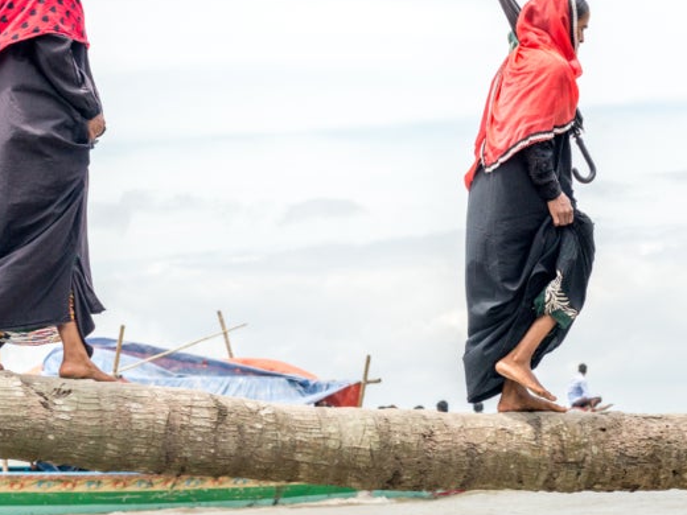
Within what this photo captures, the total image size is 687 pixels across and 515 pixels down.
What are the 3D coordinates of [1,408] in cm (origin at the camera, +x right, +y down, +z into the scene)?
(-123, 55, 1163)

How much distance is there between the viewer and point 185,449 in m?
12.4

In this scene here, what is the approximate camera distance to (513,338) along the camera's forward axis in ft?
43.8

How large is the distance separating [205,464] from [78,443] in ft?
2.34

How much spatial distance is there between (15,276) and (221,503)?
4584cm

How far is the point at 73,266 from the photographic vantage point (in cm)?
1240

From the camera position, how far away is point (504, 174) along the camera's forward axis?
1326 cm

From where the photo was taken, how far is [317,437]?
12.9 meters

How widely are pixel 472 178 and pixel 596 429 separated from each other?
1.19m

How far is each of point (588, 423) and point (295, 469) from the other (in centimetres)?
144

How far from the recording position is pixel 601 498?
7614cm

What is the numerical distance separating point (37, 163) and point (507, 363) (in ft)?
7.48

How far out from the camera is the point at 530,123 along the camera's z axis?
43.1 feet

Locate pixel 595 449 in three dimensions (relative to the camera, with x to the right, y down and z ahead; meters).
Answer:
(1.06, 0.81, 13.61)

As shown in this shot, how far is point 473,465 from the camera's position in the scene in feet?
43.8

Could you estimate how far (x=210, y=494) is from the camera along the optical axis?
5700 cm

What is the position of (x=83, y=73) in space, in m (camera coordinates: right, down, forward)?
(-1.01, -0.72, 12.54)

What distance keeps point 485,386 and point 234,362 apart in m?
42.3
